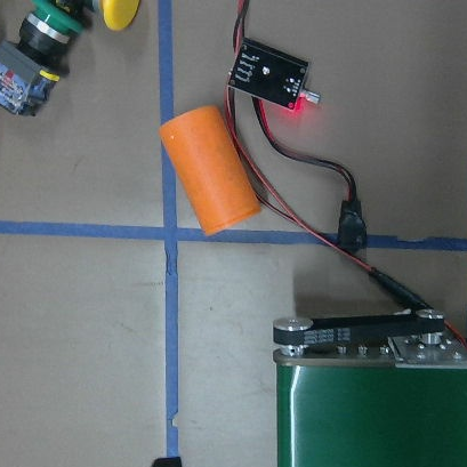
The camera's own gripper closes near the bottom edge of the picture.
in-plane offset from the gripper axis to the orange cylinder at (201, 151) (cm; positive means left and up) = [8.1, 11.9]
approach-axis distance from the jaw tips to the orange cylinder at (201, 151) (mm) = 214
